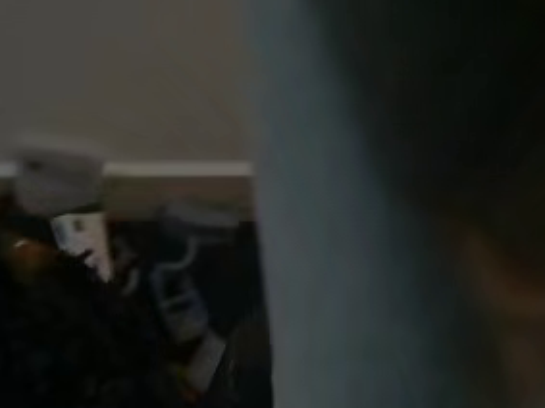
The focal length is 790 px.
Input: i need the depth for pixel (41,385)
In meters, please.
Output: 0.607
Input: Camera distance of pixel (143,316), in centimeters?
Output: 67.6
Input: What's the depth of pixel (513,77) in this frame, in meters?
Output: 0.044
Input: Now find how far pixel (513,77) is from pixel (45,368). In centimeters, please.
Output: 60.9
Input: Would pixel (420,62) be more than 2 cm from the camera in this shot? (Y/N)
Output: Y
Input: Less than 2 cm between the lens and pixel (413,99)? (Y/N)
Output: N
